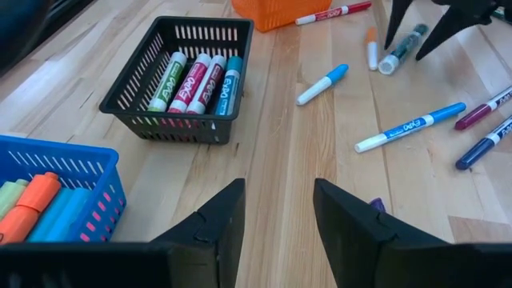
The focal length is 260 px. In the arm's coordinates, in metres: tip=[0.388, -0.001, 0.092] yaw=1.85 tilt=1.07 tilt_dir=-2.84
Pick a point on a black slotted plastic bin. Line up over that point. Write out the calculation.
Black slotted plastic bin: at (214, 36)
Where the gripper would land: (278, 264)
Offset right in the image: about -0.064 m
Offset up in the image: about 0.236 m
Image right, in the arm's axes = (cos(yaw), sin(yaw)) = (cos(1.85), sin(1.85)) = (-0.276, 0.961)
Image up, in the arm's axes = (-sin(yaw), cos(yaw)) = (-0.961, -0.276)
Move = offset right * image right + offset up * image up = -0.064 * (-0.276, 0.961) + 0.236 * (-0.961, -0.276) = (-0.209, -0.127) m
Target = tip + move = (0.388, -0.001) + (-0.209, -0.127) = (0.179, -0.128) m
Length of the move = sqrt((-0.209)^2 + (-0.127)^2) = 0.245 m
Lined up to begin with (within 0.02 m)? 0.245 >= 0.02, so no
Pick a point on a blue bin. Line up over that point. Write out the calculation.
Blue bin: at (82, 164)
Where the gripper would land: (278, 264)
Offset right in the image: about -0.140 m
Offset up in the image: about 0.056 m
Image right, in the arm's axes = (cos(yaw), sin(yaw)) = (cos(1.85), sin(1.85)) = (-0.276, 0.961)
Image up, in the arm's axes = (-sin(yaw), cos(yaw)) = (-0.961, -0.276)
Move = offset right * image right + offset up * image up = -0.140 * (-0.276, 0.961) + 0.056 * (-0.961, -0.276) = (-0.015, -0.150) m
Target = tip + move = (0.388, -0.001) + (-0.015, -0.150) = (0.373, -0.151) m
Length of the move = sqrt((-0.015)^2 + (-0.150)^2) = 0.151 m
Lined up to begin with (within 0.02 m)? 0.151 >= 0.02, so no
